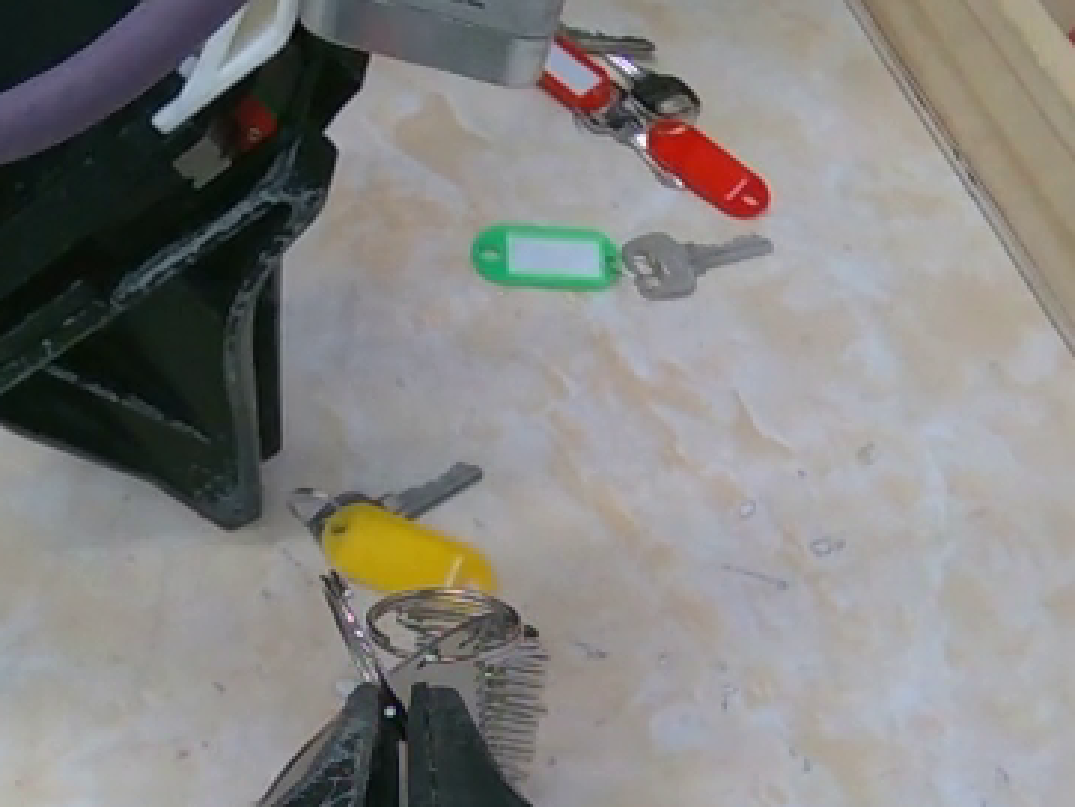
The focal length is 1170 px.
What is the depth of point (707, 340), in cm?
37.0
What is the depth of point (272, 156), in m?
0.21
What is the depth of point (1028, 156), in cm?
38.6
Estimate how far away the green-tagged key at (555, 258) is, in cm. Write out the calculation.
Physical size ≈ 4.7 cm
Endpoints: (474, 252), (619, 263)
Size in pixels = √((619 - 474)² + (263 - 252)²) = 145 px
Depth = focal length × physical size / size in pixels = 1170 × 4.7 / 145 = 37.9 cm
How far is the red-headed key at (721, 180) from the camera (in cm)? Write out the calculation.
Physical size ≈ 4.9 cm
Endpoints: (650, 127), (762, 210)
Size in pixels = √((762 - 650)² + (210 - 127)²) = 139 px
Depth = focal length × physical size / size in pixels = 1170 × 4.9 / 139 = 41.2 cm
